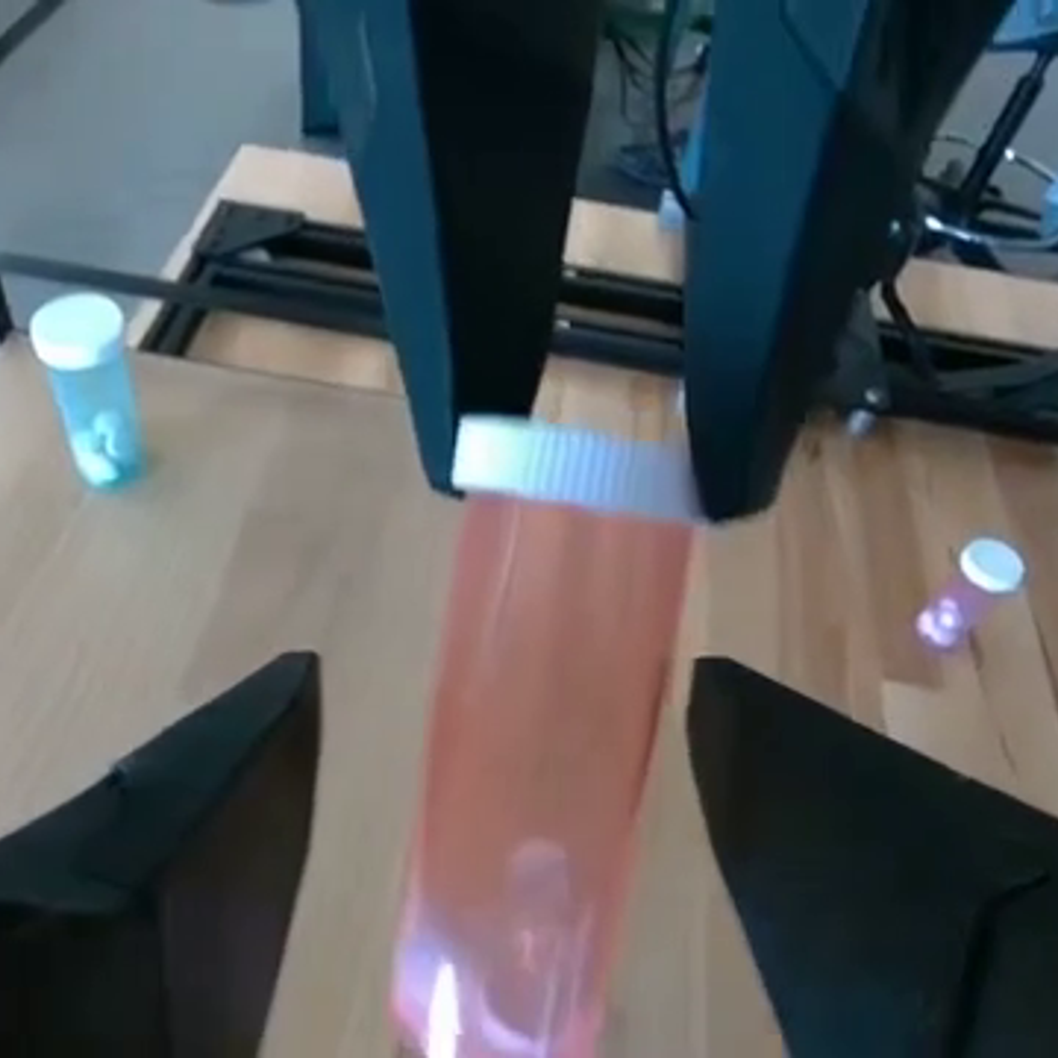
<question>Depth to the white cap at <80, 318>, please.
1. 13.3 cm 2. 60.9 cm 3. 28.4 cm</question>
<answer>3</answer>
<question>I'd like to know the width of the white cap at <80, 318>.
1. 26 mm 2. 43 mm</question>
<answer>1</answer>
